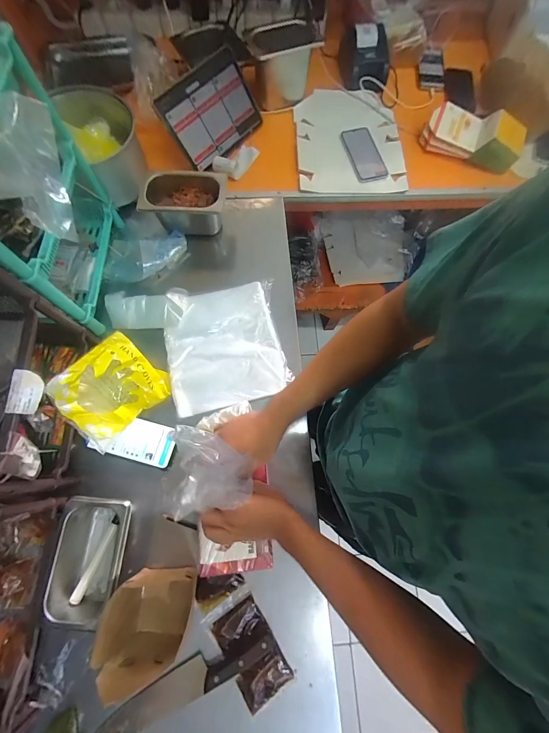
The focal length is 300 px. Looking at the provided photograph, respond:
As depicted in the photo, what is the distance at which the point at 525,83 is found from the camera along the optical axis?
87.1 cm

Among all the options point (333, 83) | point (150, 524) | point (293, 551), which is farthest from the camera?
point (333, 83)

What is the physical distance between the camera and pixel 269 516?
16.27 inches

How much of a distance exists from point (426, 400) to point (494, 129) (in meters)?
0.855

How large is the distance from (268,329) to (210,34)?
0.811 meters

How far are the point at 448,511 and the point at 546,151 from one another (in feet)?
3.492

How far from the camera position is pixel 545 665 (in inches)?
6.21

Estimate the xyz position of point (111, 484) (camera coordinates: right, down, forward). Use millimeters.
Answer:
(-311, 224, 563)

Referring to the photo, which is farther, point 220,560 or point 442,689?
point 220,560

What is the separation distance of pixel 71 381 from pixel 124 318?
19.9 centimetres

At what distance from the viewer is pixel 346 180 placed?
83.1cm

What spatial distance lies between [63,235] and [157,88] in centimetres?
64.4

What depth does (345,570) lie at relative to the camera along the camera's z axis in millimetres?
354

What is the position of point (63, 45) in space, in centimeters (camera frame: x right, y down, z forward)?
(-60.5, -91.9, 84.8)

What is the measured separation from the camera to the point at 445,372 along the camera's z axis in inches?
9.25

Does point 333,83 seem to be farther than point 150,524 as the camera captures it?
Yes

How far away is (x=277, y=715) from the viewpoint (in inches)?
18.27

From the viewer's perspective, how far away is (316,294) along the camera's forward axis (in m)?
1.377

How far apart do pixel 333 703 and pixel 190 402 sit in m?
0.522

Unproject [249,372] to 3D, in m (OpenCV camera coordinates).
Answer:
(-0.050, 0.011, 0.588)

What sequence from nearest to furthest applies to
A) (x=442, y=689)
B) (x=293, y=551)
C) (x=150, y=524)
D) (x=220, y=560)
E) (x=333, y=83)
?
(x=442, y=689) < (x=293, y=551) < (x=220, y=560) < (x=150, y=524) < (x=333, y=83)

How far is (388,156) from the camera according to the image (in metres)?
0.862
